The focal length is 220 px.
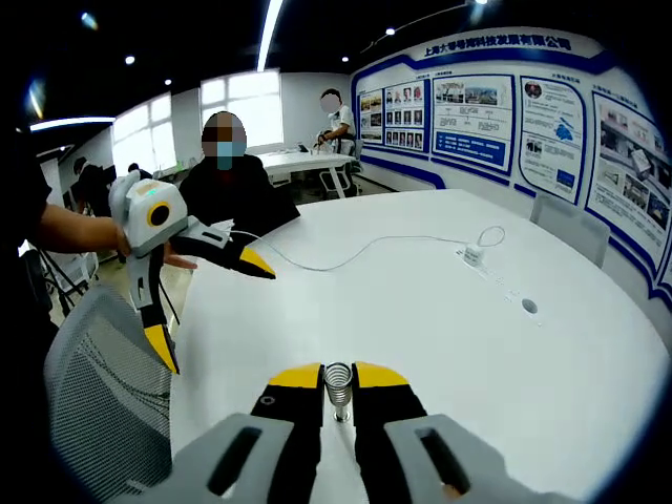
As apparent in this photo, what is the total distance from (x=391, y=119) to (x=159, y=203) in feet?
12.15

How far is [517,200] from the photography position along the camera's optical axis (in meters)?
1.55

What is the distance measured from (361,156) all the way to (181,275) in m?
3.96

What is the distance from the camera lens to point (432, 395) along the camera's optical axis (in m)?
0.20

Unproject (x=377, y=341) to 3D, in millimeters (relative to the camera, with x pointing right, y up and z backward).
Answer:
(51, -110, -281)

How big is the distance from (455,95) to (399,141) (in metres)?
1.32

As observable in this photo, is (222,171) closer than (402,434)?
No

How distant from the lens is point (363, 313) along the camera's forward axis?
327mm

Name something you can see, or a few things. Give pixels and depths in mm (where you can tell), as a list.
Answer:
- seated person (226, 179): 709 mm
- power strip (494, 275): 388 mm
- spring (336, 387)

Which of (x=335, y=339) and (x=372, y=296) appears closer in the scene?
(x=335, y=339)

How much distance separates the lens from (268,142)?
386.3cm

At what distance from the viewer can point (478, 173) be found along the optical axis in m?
1.91

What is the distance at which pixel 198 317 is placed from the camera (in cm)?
31.4

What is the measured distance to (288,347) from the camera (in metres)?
0.28

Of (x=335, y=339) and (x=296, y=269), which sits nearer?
(x=335, y=339)

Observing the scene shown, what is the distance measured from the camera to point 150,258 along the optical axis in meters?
0.17

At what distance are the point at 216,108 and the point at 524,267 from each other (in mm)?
5014

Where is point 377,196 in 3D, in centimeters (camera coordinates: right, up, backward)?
(14.7, 24.7, -83.3)
